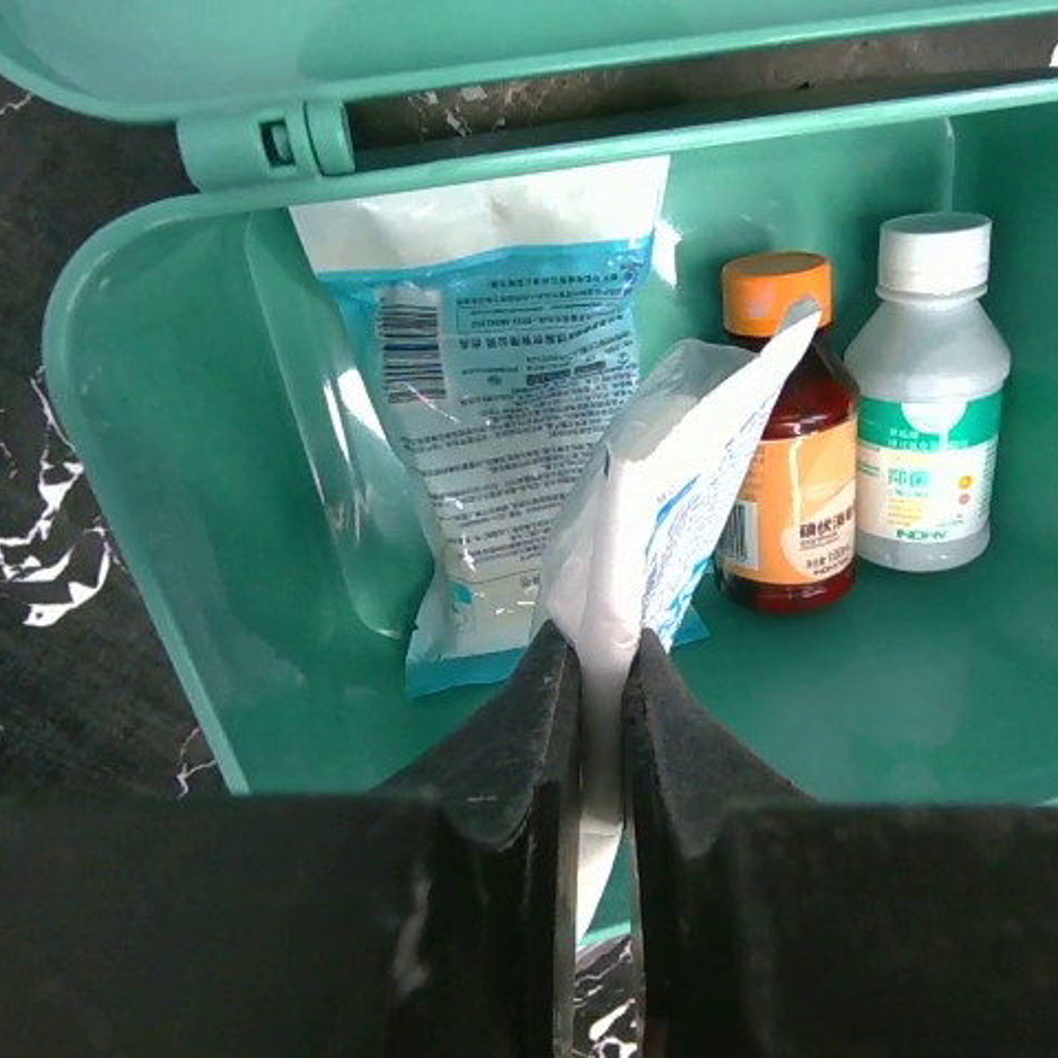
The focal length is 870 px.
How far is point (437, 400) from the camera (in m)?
0.227
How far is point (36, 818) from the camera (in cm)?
3.3
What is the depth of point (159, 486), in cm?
13.2
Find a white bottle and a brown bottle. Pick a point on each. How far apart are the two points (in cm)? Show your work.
White bottle: pixel (931, 362), depth ≈ 23.4 cm
Brown bottle: pixel (785, 560), depth ≈ 24.8 cm
Difference across the image ≈ 6.6 cm
Depth difference = 24.8 - 23.4 = 1.4 cm
Straight-line distance = √(difference across the image² + depth difference²) = √(6.6² + 1.4²) = 6.7 cm
